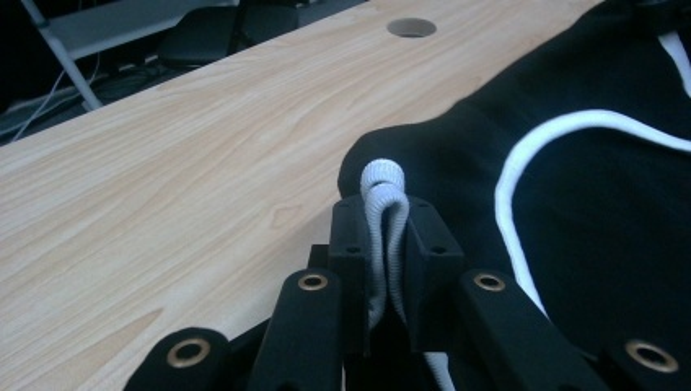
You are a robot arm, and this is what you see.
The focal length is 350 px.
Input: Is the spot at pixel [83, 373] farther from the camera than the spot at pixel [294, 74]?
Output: no
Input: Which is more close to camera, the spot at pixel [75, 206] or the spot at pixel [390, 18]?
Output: It looks like the spot at pixel [75, 206] is nearer.
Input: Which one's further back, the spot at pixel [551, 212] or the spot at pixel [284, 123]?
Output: Probably the spot at pixel [284, 123].
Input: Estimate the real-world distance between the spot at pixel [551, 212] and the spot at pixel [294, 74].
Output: Close to 225mm.
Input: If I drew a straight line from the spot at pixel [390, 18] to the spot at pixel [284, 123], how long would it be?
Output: approx 206mm
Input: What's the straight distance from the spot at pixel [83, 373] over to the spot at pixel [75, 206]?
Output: I'd say 108mm.
